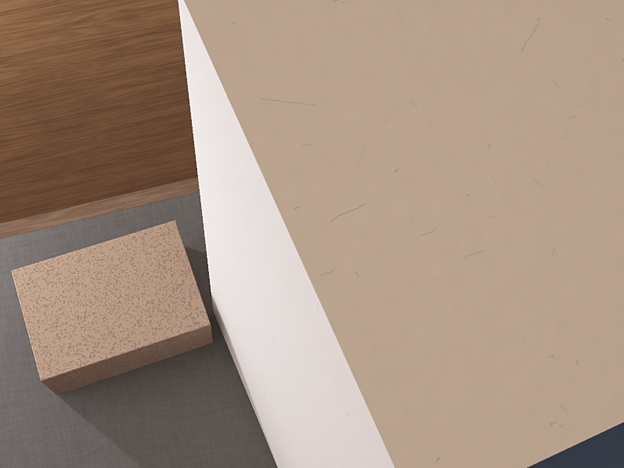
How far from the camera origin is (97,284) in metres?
0.828

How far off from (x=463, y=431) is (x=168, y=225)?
0.564 m

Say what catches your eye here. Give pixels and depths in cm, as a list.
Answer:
- box (111, 307): 82.1 cm

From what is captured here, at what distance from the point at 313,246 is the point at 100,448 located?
57.6cm

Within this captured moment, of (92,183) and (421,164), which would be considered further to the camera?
(92,183)

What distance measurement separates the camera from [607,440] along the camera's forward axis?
1.529 ft

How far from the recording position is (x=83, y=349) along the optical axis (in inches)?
31.74

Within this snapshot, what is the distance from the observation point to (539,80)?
384 mm

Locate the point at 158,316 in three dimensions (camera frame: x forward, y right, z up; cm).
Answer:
(82.2, -14.2, -7.6)

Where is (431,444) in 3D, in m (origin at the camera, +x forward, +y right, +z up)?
(0.328, 0.044, -0.078)

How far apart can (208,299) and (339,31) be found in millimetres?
558

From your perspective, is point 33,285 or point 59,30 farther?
point 59,30

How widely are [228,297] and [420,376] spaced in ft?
1.211

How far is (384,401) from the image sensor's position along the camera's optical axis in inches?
13.04

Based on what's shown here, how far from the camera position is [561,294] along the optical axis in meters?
0.351

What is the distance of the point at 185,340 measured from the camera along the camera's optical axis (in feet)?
2.768

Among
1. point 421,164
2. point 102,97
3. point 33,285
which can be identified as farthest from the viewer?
point 102,97

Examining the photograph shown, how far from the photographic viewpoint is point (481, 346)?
342 mm
